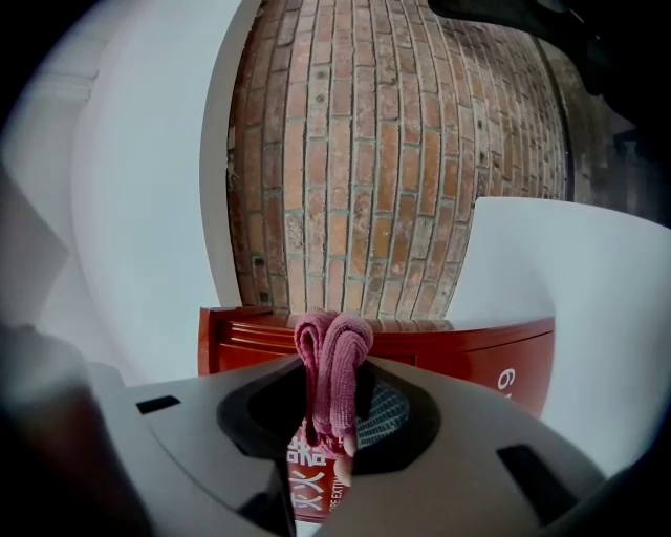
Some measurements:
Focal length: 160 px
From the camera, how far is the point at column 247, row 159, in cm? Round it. About 34 cm.
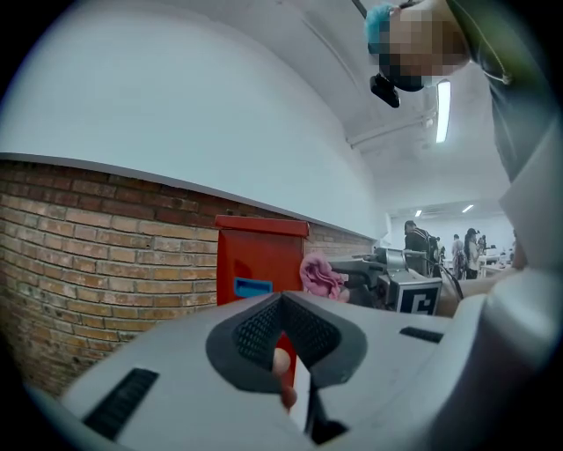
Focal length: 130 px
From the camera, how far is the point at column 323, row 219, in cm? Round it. About 96 cm.
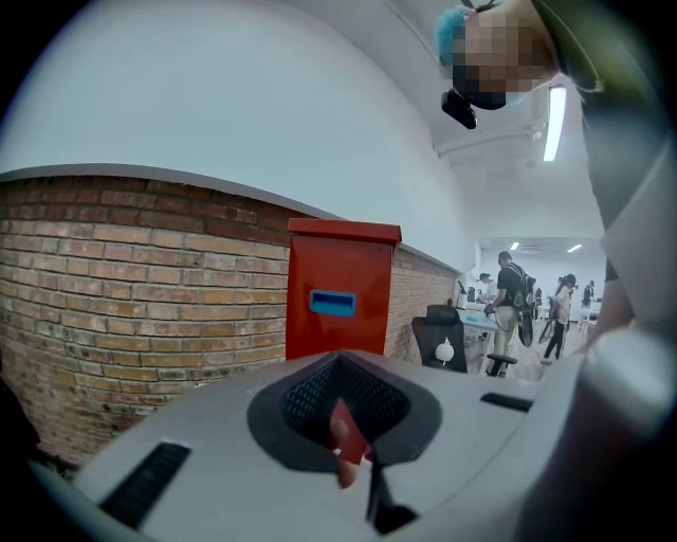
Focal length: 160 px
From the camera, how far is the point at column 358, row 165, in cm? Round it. About 67 cm.
